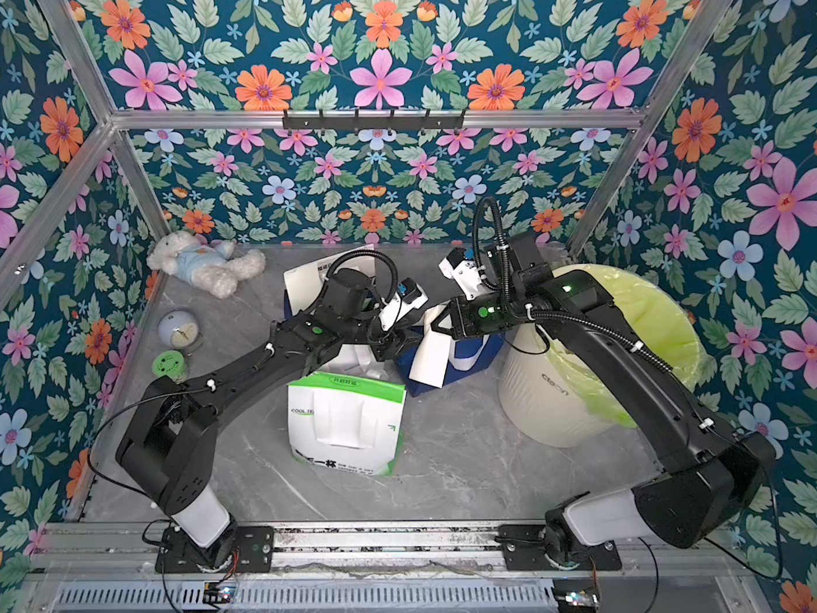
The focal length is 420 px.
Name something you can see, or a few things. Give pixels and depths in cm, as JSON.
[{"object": "white trash bin", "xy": [537, 388], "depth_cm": 71.0}, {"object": "aluminium base rail", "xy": [105, 548], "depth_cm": 77.0}, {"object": "front green white bag", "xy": [347, 413], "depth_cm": 72.4}, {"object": "white blue plush bear", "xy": [212, 268], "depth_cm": 104.1}]
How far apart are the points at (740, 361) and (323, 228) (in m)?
0.952
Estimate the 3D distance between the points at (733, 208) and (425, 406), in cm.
67.9
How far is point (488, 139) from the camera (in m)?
1.011
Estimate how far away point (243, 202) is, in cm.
115.4
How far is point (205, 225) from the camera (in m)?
1.212
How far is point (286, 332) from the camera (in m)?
0.613
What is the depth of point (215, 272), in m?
1.024
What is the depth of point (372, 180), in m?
1.096
